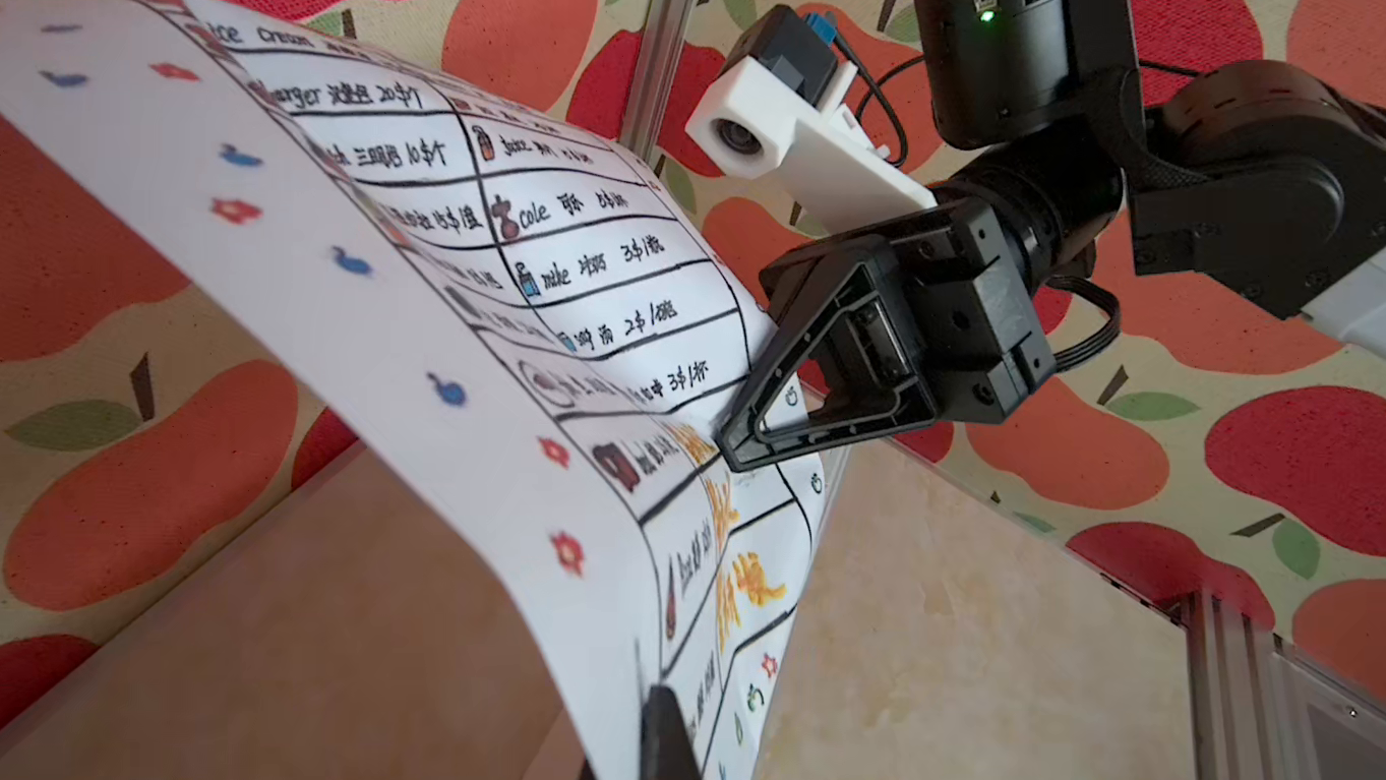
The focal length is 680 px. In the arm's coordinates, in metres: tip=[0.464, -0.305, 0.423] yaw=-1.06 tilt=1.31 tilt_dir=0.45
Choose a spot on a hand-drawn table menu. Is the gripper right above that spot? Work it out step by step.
Hand-drawn table menu: at (565, 275)
Spot straight below the gripper: (638, 719)
Offset right in the image ≈ -0.016 m
Offset up in the image ≈ 0.112 m
Image right, in the arm's axes = (cos(yaw), sin(yaw)) = (cos(-1.06), sin(-1.06)) = (0.489, -0.872)
Image up, in the arm's axes = (-sin(yaw), cos(yaw)) = (0.872, 0.489)
Move = offset right * image right + offset up * image up = -0.016 * (0.489, -0.872) + 0.112 * (0.872, 0.489) = (0.090, 0.069) m
Target = tip + move = (0.464, -0.305) + (0.090, 0.069) = (0.554, -0.236) m
Distance to move = sqrt(0.090^2 + 0.069^2) = 0.113 m
Lined up (within 0.02 m)? 0.113 >= 0.02, so no
